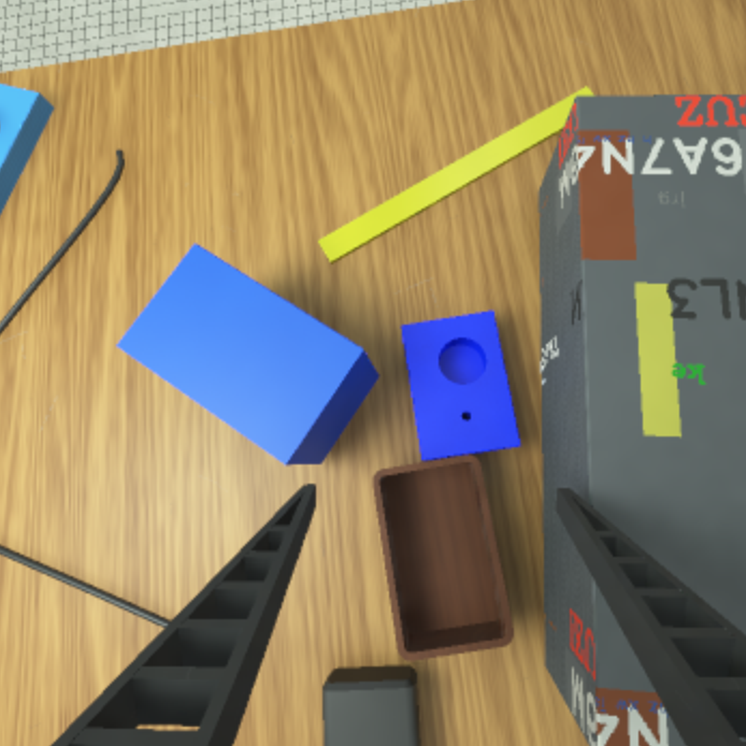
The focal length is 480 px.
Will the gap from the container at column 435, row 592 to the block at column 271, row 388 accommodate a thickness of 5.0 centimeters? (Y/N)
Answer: N
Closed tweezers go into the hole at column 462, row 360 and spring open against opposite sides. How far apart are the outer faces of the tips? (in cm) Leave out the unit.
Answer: 2.2
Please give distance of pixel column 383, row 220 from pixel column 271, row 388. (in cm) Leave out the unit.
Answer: 11.8
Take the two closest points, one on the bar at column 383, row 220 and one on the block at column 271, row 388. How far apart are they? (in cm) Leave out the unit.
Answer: 3.6
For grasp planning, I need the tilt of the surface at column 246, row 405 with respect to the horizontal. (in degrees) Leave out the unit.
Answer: 0
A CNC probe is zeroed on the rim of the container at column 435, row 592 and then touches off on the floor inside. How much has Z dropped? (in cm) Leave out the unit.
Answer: 2.1
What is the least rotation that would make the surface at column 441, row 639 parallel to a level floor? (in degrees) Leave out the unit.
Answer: 87
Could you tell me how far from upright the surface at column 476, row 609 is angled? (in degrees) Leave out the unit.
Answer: 90
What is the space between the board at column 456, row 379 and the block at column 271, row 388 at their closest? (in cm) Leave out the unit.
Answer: 1.5
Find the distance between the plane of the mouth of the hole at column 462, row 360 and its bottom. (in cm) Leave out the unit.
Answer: 1.4
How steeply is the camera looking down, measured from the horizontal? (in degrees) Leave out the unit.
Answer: 77
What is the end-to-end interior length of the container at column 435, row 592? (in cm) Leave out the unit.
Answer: 6.9
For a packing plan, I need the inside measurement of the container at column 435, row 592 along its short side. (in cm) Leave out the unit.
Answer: 4.1
